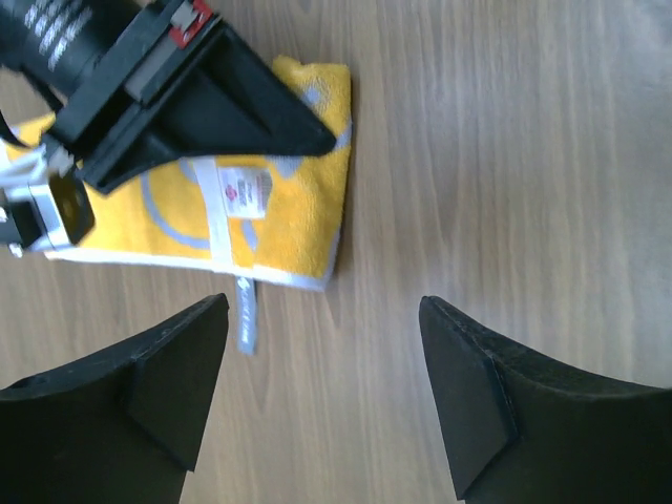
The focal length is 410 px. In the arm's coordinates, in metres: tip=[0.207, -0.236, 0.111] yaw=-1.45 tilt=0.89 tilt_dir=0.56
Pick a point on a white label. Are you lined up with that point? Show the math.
White label: pixel (246, 186)
Going straight down, the gripper lands at: (408, 269)
Gap right in the image: about -0.093 m
Gap up in the image: about 0.049 m
Image right, in the arm's axes = (cos(yaw), sin(yaw)) = (cos(-1.45), sin(-1.45)) = (0.121, -0.993)
Image up, in the arm's axes = (-sin(yaw), cos(yaw)) = (0.993, 0.121)
Move = gap right * image right + gap up * image up = -0.093 * (0.121, -0.993) + 0.049 * (0.993, 0.121) = (0.037, 0.098) m
Goal = tip + move = (0.207, -0.236) + (0.037, 0.098) = (0.244, -0.138) m
Length of the move = sqrt(0.037^2 + 0.098^2) = 0.105 m
Lined up (within 0.02 m)? 0.105 >= 0.02, so no
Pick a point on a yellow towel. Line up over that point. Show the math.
Yellow towel: pixel (171, 217)
Going straight down, the gripper lands at: (408, 269)
Gap right in the image: about -0.166 m
Gap up in the image: about 0.030 m
Image right, in the arm's axes = (cos(yaw), sin(yaw)) = (cos(-1.45), sin(-1.45)) = (0.121, -0.993)
Image up, in the arm's axes = (-sin(yaw), cos(yaw)) = (0.993, 0.121)
Move = gap right * image right + gap up * image up = -0.166 * (0.121, -0.993) + 0.030 * (0.993, 0.121) = (0.010, 0.168) m
Goal = tip + move = (0.207, -0.236) + (0.010, 0.168) = (0.217, -0.068) m
Length of the move = sqrt(0.010^2 + 0.168^2) = 0.168 m
Already lined up (within 0.02 m)? 0.168 >= 0.02, so no
